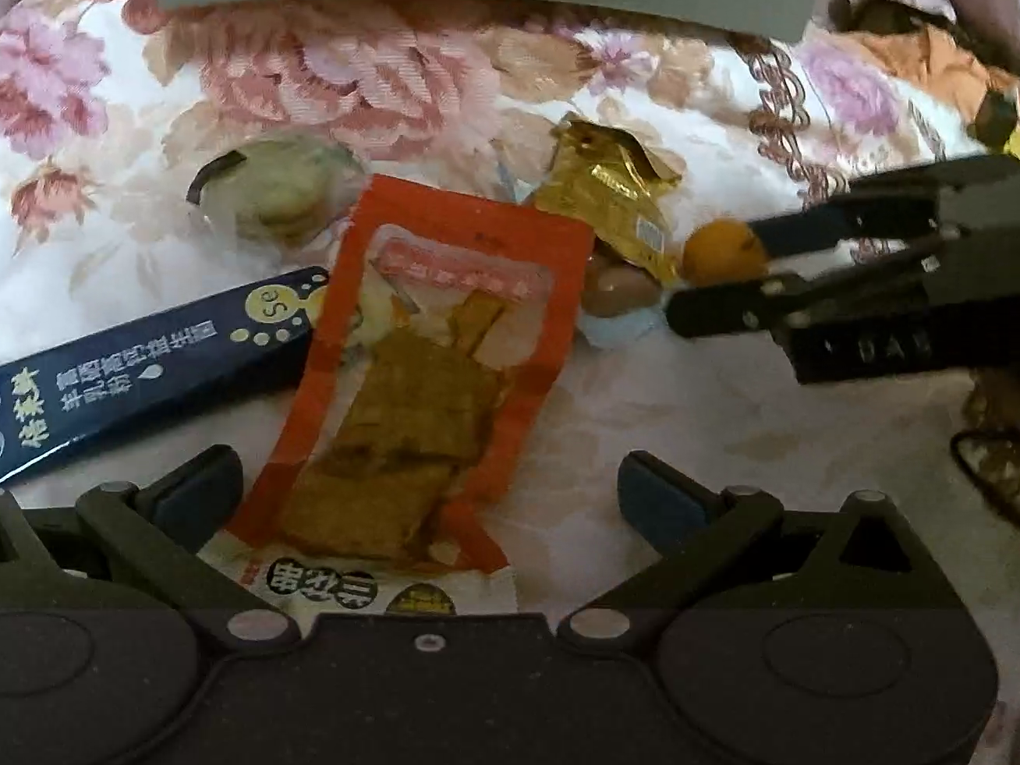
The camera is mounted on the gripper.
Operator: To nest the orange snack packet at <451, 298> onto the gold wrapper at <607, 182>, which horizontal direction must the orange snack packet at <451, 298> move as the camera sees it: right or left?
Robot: Right
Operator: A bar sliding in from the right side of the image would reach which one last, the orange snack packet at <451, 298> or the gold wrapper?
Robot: The orange snack packet
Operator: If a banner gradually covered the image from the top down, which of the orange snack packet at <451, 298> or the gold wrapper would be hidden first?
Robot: The gold wrapper
